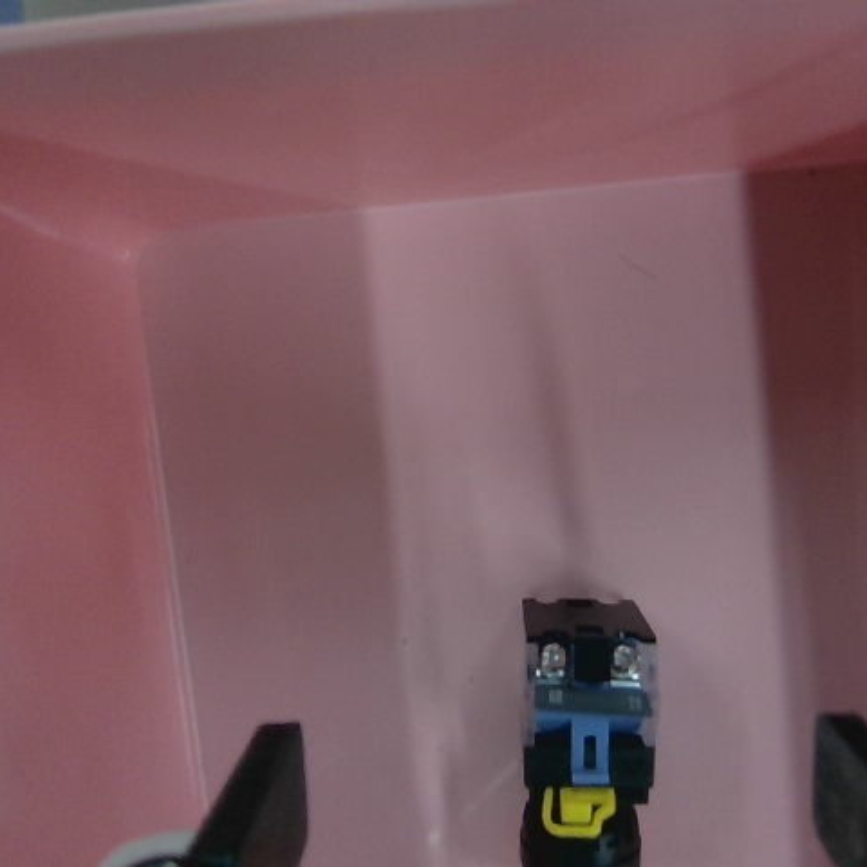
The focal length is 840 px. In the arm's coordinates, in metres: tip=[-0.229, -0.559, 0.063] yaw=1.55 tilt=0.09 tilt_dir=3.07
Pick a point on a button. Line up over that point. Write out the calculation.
Button: at (587, 723)
Spot straight below the gripper: (546, 696)
Gap right in the image ≈ 0.008 m
Gap up in the image ≈ -0.006 m
Image right, in the arm's axes = (cos(yaw), sin(yaw)) = (cos(1.55), sin(1.55)) = (0.021, 1.000)
Image up, in the arm's axes = (-sin(yaw), cos(yaw)) = (-1.000, 0.021)
Move = gap right × image right + gap up × image up = 0.008 × (0.021, 1.000) + (-0.006) × (-1.000, 0.021) = (0.006, 0.008) m
Target = tip + move = (-0.229, -0.559) + (0.006, 0.008) = (-0.223, -0.551) m
Distance to move = √(0.006² + 0.008²) = 0.010 m
Lined up already (within 0.02 m)? 0.010 < 0.02, so yes
